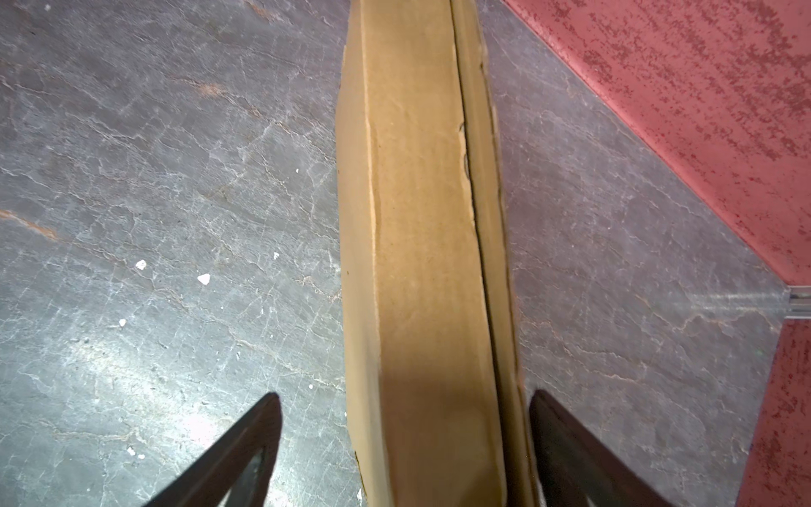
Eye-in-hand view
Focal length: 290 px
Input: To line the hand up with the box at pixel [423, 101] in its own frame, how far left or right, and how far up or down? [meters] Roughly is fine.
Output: 0.01 meters right / 0.08 meters up
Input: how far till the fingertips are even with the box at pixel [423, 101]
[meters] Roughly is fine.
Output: Approximately 0.05 meters
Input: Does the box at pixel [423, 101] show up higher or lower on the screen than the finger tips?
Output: Higher
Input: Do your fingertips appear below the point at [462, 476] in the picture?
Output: No
